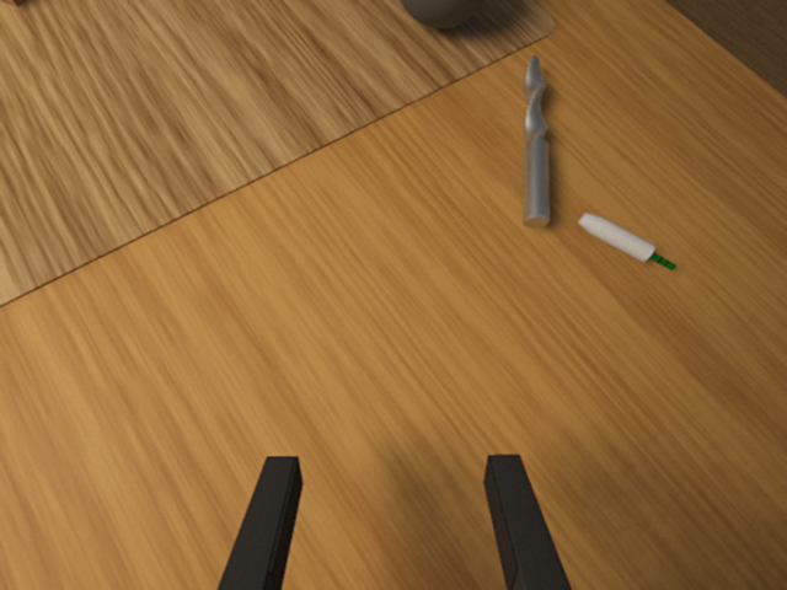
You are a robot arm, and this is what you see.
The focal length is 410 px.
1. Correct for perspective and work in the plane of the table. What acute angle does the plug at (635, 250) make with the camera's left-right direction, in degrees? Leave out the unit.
31
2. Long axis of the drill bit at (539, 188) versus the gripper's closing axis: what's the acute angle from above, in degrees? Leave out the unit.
83
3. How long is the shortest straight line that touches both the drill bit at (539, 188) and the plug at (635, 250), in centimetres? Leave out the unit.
1.7
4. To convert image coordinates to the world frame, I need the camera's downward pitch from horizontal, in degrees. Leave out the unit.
70
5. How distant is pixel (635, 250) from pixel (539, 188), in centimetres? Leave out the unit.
5.5
